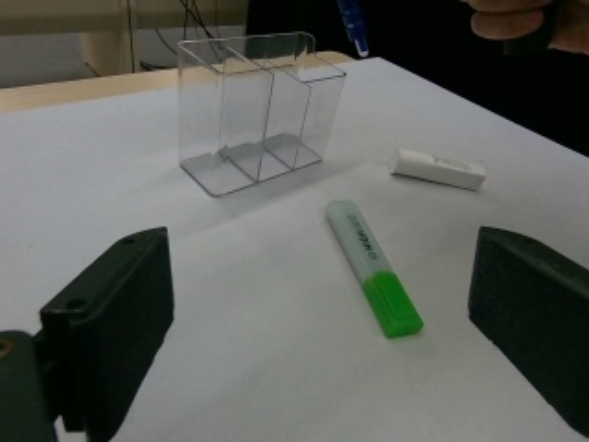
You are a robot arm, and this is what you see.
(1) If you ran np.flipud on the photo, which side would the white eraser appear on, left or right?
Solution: right
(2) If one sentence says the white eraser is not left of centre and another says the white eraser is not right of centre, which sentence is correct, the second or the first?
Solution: the first
